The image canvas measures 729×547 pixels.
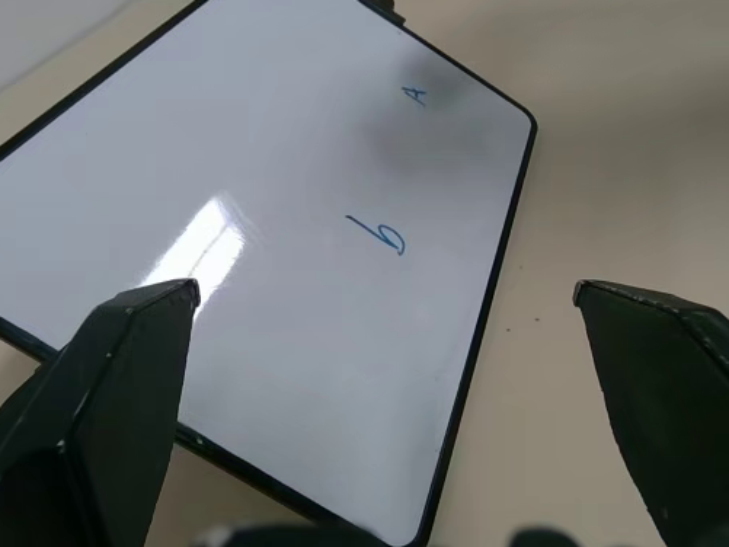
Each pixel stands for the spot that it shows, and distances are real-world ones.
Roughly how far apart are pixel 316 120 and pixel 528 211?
12.5 cm

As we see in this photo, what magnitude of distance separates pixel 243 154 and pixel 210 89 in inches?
1.57

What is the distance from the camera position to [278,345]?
0.215 meters

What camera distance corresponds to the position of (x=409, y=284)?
0.256 meters

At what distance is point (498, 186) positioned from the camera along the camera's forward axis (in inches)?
12.43

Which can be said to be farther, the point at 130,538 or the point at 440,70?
the point at 440,70

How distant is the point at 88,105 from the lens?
228 mm

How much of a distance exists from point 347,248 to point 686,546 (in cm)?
18.9

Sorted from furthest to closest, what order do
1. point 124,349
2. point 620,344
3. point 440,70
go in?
point 440,70 > point 620,344 > point 124,349

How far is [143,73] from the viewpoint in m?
0.249

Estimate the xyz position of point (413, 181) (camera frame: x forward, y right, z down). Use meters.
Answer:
(0.291, 0.025, -0.047)

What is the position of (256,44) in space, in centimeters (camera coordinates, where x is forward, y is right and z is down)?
(29.2, -5.6, -12.0)

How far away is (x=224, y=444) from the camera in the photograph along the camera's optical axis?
18.8 centimetres

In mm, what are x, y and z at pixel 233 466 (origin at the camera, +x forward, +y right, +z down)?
(186, -42, 63)

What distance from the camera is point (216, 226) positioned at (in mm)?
229

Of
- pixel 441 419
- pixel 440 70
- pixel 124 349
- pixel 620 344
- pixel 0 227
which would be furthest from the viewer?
pixel 440 70

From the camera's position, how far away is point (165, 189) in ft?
0.742

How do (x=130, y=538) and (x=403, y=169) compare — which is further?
(x=403, y=169)

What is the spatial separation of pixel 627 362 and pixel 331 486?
0.134 m

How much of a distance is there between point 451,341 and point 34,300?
0.162 meters

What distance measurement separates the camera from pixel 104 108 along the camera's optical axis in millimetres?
231

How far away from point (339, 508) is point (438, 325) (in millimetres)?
90
